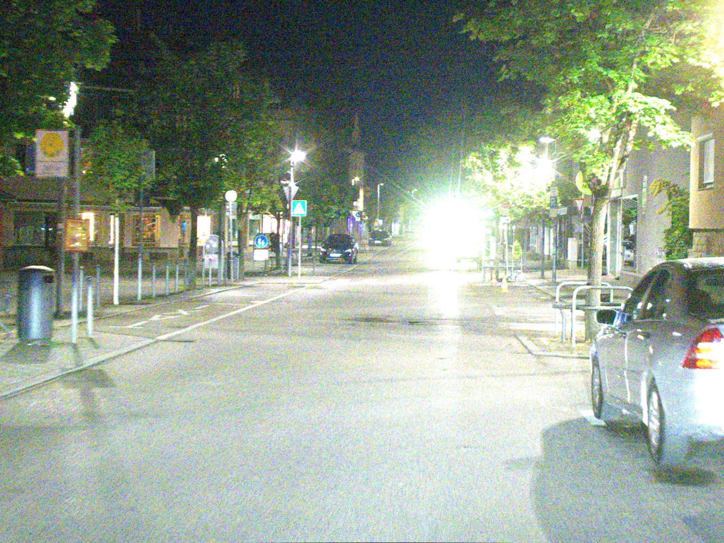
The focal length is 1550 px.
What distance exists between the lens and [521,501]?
910 cm

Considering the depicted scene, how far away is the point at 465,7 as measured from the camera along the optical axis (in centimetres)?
2388

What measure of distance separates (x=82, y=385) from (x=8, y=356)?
2882 millimetres

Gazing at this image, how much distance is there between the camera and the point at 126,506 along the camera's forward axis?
29.1 ft

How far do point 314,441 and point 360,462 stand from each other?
4.04ft

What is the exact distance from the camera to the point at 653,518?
869cm

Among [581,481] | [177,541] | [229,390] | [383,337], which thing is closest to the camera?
[177,541]

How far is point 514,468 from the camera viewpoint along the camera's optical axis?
10439 mm

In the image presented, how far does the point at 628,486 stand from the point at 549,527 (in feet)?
5.40

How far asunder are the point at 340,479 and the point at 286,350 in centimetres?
1113

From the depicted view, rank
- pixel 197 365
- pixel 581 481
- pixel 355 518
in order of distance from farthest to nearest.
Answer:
pixel 197 365 → pixel 581 481 → pixel 355 518

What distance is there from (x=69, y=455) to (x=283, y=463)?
154cm

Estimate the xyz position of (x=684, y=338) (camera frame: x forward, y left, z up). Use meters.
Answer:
(10.40, -2.16, -0.45)

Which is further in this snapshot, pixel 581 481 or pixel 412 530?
pixel 581 481

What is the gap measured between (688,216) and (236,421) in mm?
30412

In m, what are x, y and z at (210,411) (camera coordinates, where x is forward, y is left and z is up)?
(13.77, 1.35, -1.24)

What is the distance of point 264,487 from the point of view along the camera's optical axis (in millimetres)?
9499

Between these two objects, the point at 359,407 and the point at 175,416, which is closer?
the point at 175,416

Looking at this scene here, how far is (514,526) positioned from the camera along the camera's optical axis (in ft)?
27.1

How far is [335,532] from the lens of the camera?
8.07 m

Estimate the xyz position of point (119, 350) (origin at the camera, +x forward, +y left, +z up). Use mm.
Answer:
(20472, 3191, -1036)

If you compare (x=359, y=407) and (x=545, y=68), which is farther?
(x=545, y=68)

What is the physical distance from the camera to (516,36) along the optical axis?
22.5 meters
